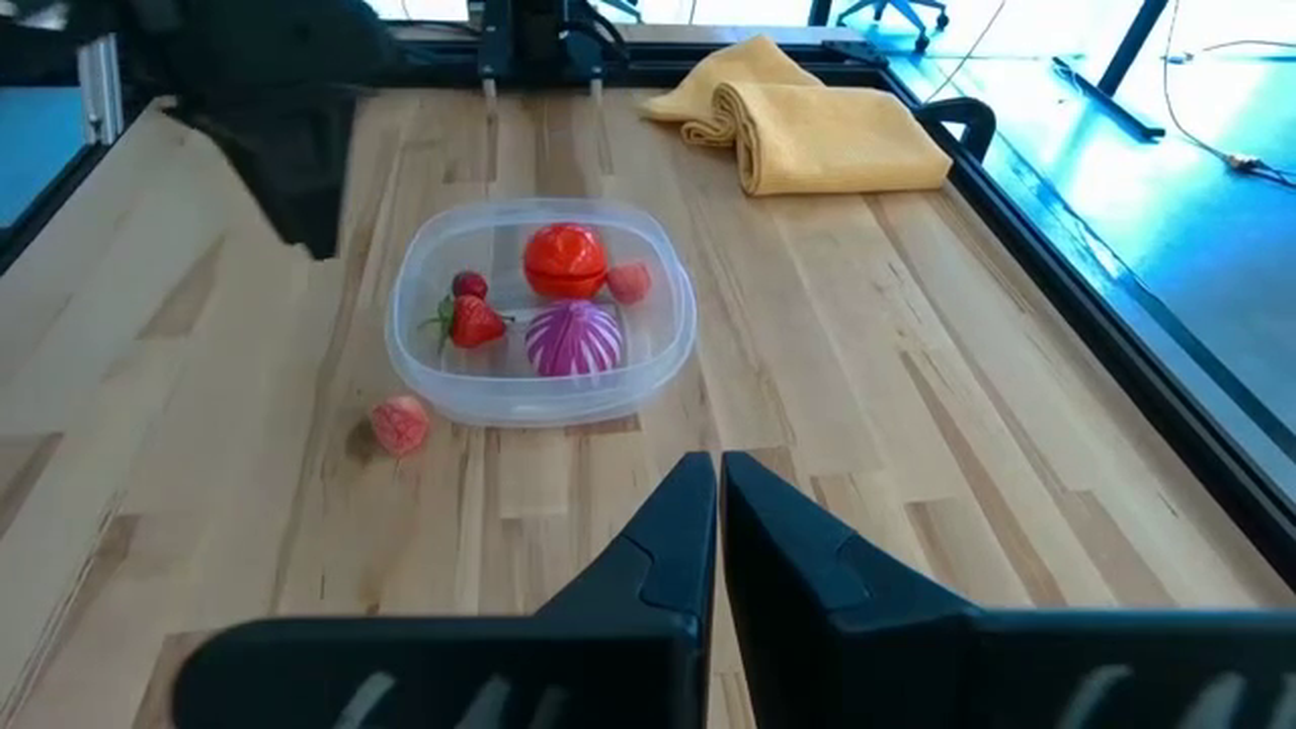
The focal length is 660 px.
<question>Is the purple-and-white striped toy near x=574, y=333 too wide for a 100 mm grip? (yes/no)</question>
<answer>no</answer>
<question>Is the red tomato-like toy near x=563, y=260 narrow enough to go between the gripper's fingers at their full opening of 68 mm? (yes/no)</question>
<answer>yes</answer>
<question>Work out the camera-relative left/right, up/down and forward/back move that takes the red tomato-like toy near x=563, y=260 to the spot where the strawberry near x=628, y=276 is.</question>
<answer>right: 39 mm, down: 5 mm, forward: 36 mm</answer>
